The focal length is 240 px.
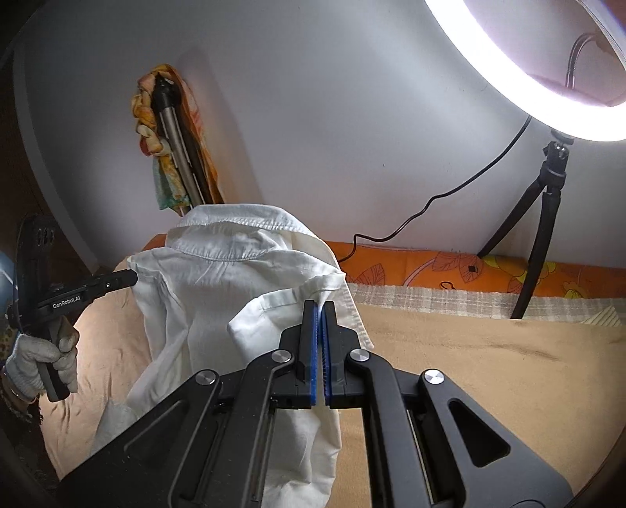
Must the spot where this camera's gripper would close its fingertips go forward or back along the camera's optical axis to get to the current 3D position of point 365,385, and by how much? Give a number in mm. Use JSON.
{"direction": "back", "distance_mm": 62}

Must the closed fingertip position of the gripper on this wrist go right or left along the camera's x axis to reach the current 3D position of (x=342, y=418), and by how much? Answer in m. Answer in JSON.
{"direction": "right", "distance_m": 0.025}

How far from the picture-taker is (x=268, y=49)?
19.9cm

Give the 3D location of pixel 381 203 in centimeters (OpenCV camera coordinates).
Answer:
(8.6, -5.6, 29.7)

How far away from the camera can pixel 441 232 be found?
0.29 m

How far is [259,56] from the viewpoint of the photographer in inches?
8.17

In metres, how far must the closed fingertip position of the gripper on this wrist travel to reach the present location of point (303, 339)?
0.04

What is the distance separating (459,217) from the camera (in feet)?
0.88

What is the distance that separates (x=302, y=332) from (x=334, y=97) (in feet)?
0.78

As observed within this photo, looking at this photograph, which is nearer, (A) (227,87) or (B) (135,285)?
(B) (135,285)

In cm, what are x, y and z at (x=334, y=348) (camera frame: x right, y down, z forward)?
(0.8, 3.8, 8.4)

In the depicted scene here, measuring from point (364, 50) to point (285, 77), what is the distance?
0.09 m

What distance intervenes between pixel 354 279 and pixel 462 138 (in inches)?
8.55

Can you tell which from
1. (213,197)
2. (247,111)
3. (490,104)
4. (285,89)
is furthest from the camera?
(213,197)

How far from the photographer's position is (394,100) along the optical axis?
204 millimetres

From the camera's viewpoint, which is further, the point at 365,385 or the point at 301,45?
the point at 301,45

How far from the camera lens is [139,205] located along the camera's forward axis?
0.51m

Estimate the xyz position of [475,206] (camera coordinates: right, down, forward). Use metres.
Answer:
(0.200, -0.050, 0.247)

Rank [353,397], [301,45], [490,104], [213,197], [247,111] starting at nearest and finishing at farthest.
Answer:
1. [353,397]
2. [490,104]
3. [301,45]
4. [247,111]
5. [213,197]

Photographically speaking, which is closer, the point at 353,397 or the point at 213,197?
the point at 353,397

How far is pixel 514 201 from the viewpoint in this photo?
0.709ft

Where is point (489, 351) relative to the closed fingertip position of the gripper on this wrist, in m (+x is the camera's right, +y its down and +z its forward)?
(0.180, 0.072, 0.054)

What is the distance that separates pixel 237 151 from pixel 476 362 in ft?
1.29

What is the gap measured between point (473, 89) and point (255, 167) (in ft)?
0.97

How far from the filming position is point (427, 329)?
0.23m

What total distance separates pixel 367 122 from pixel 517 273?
0.29 m

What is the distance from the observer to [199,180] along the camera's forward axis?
31.6cm
